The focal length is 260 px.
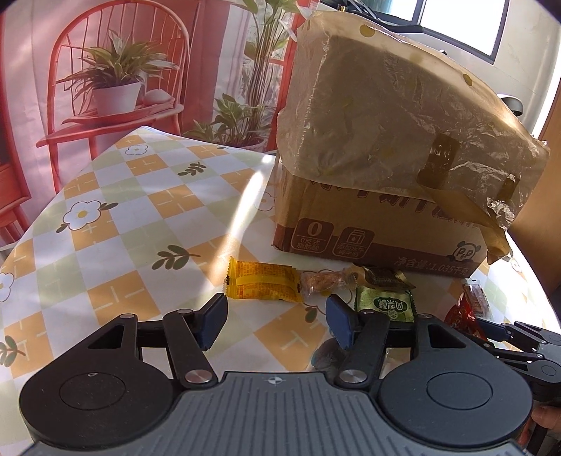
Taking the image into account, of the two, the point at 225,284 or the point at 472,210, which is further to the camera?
the point at 225,284

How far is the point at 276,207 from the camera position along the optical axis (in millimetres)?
307

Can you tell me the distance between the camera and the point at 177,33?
50.9cm

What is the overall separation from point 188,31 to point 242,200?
590mm

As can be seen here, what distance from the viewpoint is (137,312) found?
19.3 centimetres

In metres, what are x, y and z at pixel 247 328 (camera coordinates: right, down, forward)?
(-0.024, 0.074, 0.207)

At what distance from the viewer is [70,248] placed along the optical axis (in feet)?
0.714

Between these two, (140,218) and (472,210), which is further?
(140,218)

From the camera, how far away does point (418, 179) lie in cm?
19.9

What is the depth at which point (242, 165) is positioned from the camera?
394 mm

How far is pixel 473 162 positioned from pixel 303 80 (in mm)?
169

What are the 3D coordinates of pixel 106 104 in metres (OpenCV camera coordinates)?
(-0.446, -0.350, 0.517)

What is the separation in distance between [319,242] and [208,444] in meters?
0.231

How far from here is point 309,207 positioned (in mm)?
231

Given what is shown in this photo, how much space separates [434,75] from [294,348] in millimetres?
238

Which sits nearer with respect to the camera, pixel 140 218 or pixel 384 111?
pixel 384 111

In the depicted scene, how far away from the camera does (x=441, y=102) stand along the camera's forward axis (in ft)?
0.495
